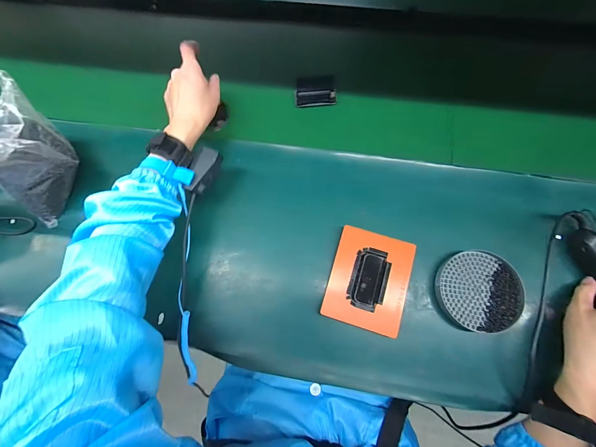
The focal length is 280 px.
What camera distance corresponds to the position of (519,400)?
35.9cm

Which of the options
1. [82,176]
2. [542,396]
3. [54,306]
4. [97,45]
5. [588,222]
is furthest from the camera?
[97,45]

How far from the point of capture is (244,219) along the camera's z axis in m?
0.47

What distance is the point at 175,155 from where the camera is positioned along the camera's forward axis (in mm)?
383

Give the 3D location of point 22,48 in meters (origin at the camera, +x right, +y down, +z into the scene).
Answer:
(-0.774, -0.492, 0.776)

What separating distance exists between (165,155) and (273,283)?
0.24 metres

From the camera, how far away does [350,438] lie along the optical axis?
456 millimetres

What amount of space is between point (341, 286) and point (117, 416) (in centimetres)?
27.9

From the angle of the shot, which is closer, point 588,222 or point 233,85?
point 588,222

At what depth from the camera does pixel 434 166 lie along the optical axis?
45.1 centimetres

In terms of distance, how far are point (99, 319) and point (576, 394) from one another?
52.8 cm

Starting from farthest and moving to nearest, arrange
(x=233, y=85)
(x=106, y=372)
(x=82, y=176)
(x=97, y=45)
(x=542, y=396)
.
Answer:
(x=97, y=45) > (x=233, y=85) > (x=82, y=176) > (x=542, y=396) > (x=106, y=372)

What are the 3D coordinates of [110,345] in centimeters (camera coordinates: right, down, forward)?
(-17.0, 11.1, 25.0)

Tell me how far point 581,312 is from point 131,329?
53.8 cm

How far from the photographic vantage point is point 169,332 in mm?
416

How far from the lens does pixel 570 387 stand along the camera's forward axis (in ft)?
1.07

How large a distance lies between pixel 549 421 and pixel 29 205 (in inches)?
30.41

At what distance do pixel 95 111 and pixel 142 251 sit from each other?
0.85m

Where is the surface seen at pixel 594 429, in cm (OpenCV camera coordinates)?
(32.3, 22.5, 30.1)

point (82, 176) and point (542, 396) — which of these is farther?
point (82, 176)

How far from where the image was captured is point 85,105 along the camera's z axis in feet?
2.94

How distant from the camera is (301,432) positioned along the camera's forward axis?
44.9cm

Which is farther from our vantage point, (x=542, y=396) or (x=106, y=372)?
(x=542, y=396)
